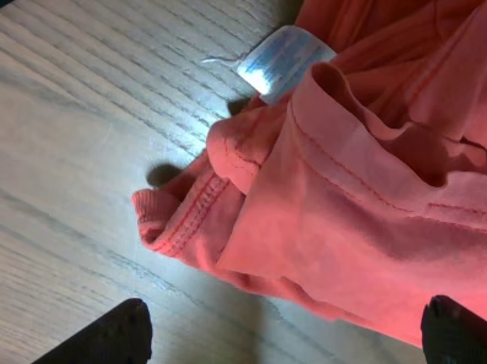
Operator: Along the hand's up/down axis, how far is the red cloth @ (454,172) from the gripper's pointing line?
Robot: Up by 1.9 cm.
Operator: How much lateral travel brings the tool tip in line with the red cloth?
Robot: Right by 5.3 cm.
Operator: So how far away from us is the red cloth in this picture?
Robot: About 12.5 cm.
